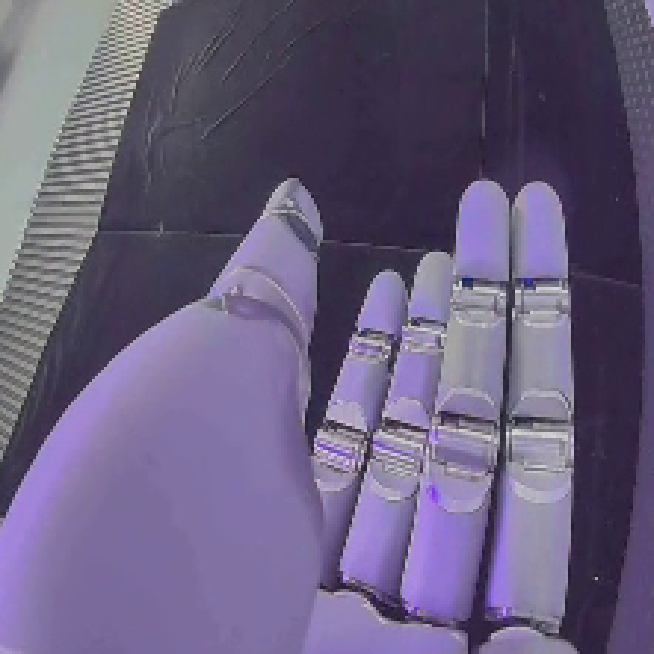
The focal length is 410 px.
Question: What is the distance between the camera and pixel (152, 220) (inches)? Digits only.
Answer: 38.2

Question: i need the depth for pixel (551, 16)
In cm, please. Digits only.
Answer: 77.9

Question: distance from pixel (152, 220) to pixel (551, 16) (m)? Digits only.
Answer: 1.066

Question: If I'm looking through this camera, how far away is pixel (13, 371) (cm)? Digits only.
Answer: 104.6

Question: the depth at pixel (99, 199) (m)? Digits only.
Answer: 1.095

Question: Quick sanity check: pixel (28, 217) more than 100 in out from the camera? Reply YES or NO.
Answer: NO

